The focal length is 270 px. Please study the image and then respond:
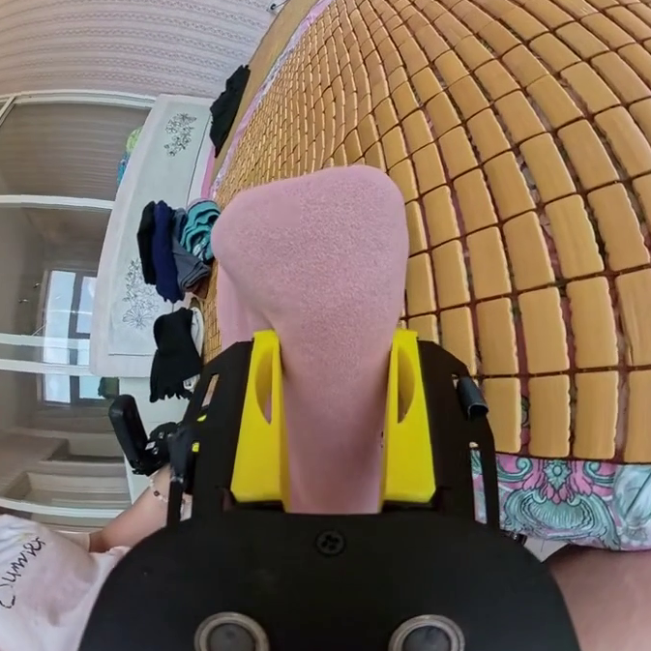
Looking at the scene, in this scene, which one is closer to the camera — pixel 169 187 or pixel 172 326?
pixel 172 326

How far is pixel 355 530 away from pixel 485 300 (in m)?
0.154

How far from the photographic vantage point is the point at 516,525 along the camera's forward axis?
5.14 inches

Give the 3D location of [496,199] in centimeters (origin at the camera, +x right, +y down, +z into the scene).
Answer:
(11.1, -8.2, 14.5)

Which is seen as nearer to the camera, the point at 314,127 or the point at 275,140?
the point at 314,127

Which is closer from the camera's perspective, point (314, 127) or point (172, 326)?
point (314, 127)

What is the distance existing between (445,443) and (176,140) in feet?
7.646

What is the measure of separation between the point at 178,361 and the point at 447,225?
41.87 inches

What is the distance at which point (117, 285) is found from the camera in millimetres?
1381

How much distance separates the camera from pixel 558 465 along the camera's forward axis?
0.107m

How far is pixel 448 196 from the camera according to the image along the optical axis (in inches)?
6.90

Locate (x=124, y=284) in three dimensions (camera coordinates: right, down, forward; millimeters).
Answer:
(-1238, -253, 1397)

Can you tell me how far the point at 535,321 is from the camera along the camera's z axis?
0.125 meters

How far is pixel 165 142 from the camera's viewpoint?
1.525m

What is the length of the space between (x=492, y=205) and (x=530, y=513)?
8.04 inches

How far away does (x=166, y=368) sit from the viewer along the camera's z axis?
0.979 metres

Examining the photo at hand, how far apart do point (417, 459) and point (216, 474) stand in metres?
0.053

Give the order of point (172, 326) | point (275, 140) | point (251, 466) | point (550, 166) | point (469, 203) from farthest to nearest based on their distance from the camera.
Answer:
point (172, 326)
point (275, 140)
point (469, 203)
point (550, 166)
point (251, 466)

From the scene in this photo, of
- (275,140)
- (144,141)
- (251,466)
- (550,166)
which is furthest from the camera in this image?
(144,141)

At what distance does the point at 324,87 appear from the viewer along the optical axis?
0.373m

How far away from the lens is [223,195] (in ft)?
3.371

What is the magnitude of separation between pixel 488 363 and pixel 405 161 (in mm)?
181

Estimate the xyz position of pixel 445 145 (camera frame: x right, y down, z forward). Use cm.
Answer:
(9.4, -14.2, 17.5)
